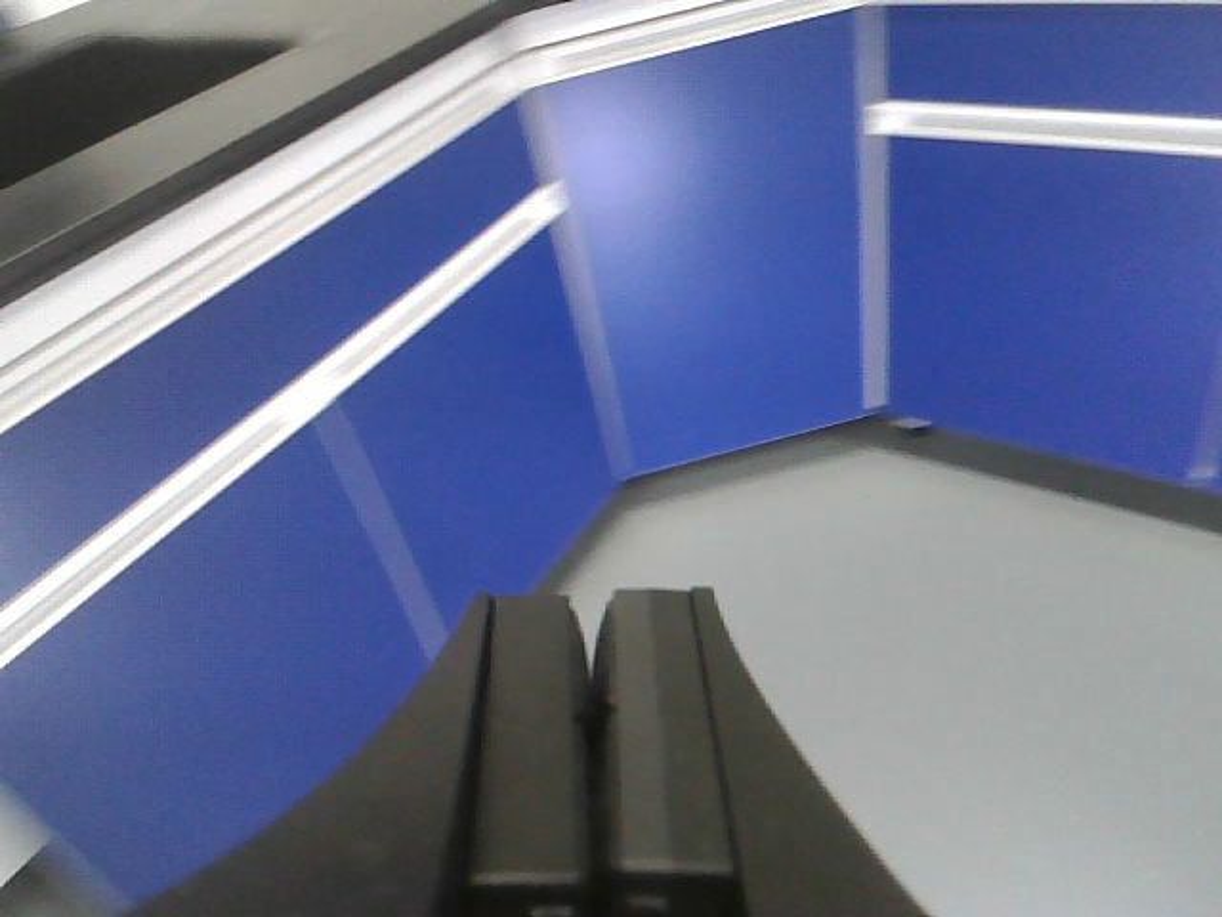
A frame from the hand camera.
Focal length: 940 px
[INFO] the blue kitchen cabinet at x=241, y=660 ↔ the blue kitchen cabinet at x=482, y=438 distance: 308 millimeters
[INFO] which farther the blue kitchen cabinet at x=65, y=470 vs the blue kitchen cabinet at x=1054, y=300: the blue kitchen cabinet at x=1054, y=300
